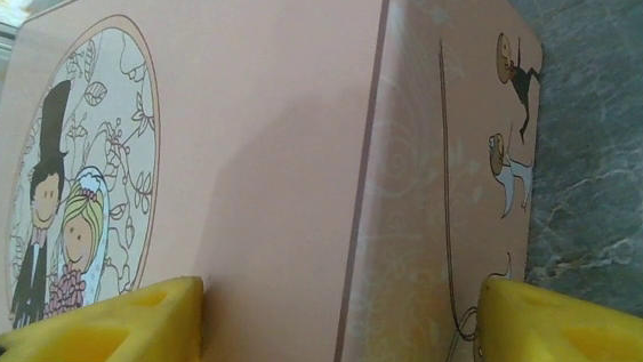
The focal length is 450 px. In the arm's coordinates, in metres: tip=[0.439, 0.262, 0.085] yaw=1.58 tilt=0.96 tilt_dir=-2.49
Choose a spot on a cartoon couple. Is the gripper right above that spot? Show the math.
Cartoon couple: pixel (72, 290)
Going straight down, the gripper lands at: (346, 300)
Error right in the picture ≈ -0.083 m
Error up in the picture ≈ -0.002 m
Picture right, in the arm's axes = (cos(yaw), sin(yaw)) = (cos(1.58), sin(1.58)) = (-0.009, 1.000)
Picture up, in the arm's axes = (-sin(yaw), cos(yaw)) = (-1.000, -0.009)
Move = error right × picture right + error up × picture up = -0.083 × (-0.009, 1.000) + (-0.002) × (-1.000, -0.009) = (0.003, -0.083) m
New position = tip + move = (0.439, 0.262) + (0.003, -0.083) = (0.442, 0.179) m
Distance to move = √(0.003² + (-0.083)²) = 0.083 m
Lined up (within 0.02 m)? 0.083 ≥ 0.02, so no
